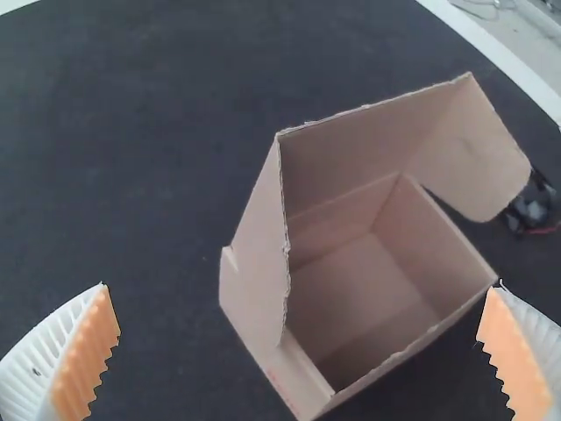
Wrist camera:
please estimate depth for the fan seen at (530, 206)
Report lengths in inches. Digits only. 20.6
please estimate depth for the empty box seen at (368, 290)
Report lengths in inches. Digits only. 17.1
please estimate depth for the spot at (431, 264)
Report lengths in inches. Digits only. 16.3
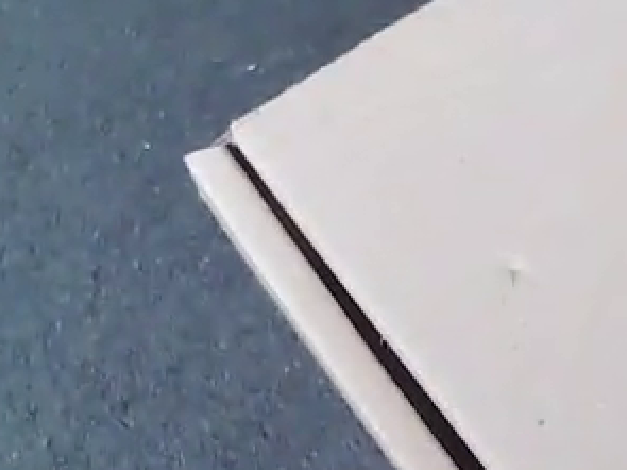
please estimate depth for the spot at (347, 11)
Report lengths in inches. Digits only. 10.5
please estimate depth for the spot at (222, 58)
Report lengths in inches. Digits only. 10.5
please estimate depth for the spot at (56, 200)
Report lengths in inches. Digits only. 10.2
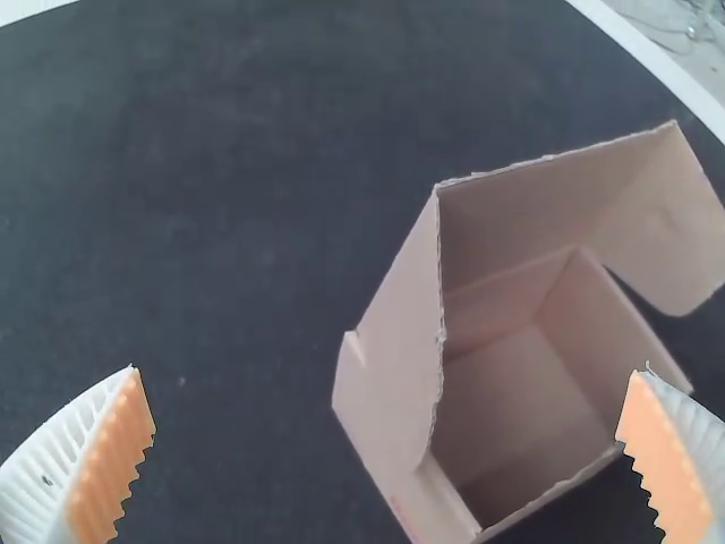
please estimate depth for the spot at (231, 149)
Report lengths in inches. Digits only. 20.6
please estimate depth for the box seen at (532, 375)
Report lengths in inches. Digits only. 17.1
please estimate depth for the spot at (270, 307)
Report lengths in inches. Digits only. 16.9
